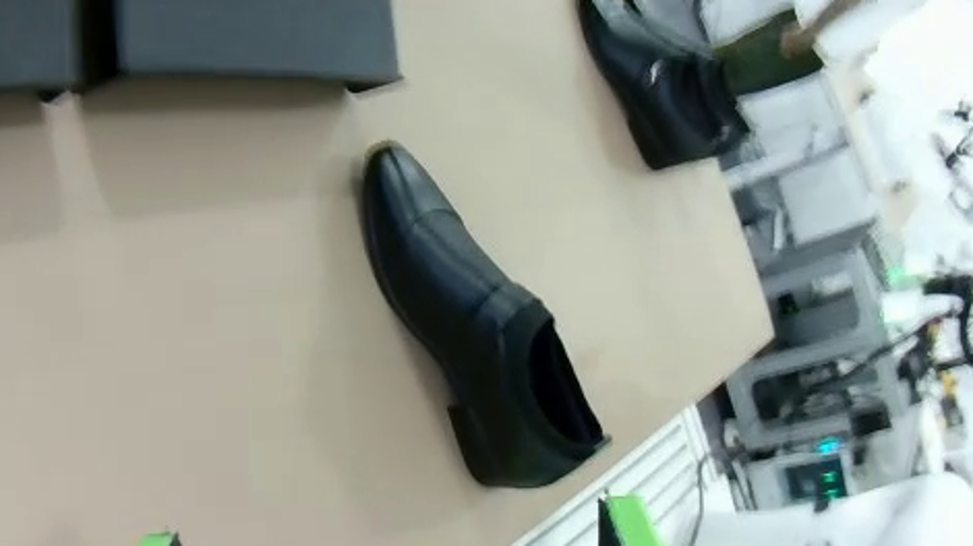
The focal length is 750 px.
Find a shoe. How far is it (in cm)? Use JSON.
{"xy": [520, 416], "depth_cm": 48.6}
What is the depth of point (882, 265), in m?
2.365
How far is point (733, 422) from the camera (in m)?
2.690
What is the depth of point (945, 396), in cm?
276.0
